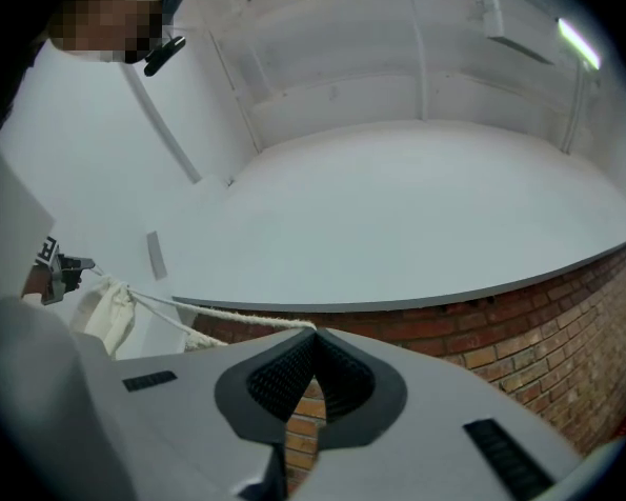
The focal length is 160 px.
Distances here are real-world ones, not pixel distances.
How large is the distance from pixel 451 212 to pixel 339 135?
3.825 feet

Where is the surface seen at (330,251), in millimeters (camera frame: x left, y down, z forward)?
(-55, 1, 485)

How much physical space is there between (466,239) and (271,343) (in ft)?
1.823

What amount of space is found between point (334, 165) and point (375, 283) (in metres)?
0.718

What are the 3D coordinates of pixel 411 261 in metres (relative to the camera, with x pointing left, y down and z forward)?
(-0.265, 0.030, 0.379)

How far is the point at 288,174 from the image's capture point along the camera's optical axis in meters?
0.924

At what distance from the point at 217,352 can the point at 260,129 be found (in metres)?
1.947

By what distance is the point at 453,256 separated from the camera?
0.343 metres

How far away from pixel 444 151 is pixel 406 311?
922mm

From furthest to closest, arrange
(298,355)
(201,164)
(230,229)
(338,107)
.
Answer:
(338,107), (201,164), (230,229), (298,355)

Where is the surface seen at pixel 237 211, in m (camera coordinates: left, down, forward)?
(0.432, -0.224, 0.842)

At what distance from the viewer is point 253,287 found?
1.615 feet

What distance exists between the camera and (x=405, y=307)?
0.374m

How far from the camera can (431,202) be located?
0.472m

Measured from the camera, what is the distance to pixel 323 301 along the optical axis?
39.6cm

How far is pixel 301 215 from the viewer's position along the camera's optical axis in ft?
2.083

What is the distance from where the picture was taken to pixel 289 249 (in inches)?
21.28

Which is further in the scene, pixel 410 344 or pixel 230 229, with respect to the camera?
pixel 230 229

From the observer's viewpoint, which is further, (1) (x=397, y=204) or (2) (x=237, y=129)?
(2) (x=237, y=129)

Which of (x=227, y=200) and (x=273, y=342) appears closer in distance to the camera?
(x=273, y=342)

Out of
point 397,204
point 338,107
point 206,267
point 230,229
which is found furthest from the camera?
point 338,107

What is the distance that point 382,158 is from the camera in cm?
74.3

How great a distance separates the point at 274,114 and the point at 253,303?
1746 mm
